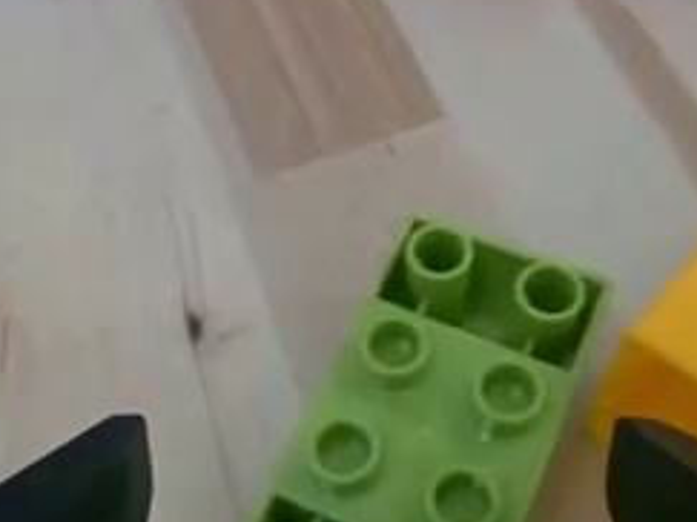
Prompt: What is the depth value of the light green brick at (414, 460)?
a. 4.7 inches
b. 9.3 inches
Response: a

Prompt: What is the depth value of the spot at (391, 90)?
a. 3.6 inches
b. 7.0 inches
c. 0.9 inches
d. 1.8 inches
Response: b

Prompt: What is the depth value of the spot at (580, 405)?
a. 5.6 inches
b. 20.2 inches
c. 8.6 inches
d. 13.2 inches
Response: a

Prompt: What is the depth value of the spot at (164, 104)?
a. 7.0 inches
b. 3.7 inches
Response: a

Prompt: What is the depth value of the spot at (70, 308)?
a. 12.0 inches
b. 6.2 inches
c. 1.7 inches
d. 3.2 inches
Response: b

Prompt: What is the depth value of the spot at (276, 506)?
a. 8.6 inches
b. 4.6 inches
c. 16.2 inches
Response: b

